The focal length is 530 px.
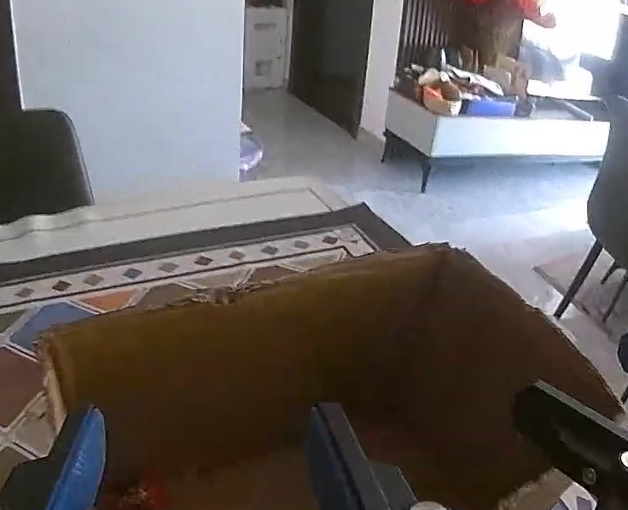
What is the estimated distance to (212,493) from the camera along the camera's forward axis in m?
0.297

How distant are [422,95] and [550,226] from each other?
2.862ft

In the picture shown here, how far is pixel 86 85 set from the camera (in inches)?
46.70

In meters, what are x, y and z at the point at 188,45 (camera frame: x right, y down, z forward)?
(-0.308, -0.552, 1.269)

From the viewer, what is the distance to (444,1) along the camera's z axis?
239.2 centimetres

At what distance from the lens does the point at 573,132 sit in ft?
9.235

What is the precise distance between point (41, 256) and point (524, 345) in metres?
0.462

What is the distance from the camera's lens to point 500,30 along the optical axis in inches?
96.70

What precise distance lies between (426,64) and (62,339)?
2582mm

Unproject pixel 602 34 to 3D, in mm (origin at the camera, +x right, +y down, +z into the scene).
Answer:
(2002, -1452, 2914)

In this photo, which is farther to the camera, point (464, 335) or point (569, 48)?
point (569, 48)

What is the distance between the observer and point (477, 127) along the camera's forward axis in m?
2.376

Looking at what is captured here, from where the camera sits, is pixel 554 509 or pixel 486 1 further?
pixel 486 1

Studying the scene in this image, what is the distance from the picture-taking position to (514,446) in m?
0.281

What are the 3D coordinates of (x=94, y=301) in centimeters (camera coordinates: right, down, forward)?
(-19.9, 4.2, 44.8)

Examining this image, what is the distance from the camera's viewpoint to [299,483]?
316mm

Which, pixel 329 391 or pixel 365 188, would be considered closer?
pixel 329 391

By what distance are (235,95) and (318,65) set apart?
210.8 cm

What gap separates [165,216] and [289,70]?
326.0cm

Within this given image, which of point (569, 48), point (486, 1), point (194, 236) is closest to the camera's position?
point (194, 236)

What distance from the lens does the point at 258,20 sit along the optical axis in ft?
10.866

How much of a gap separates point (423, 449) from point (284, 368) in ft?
0.429

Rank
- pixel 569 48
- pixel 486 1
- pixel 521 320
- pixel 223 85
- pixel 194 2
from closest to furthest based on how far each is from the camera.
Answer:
pixel 521 320 < pixel 194 2 < pixel 223 85 < pixel 486 1 < pixel 569 48
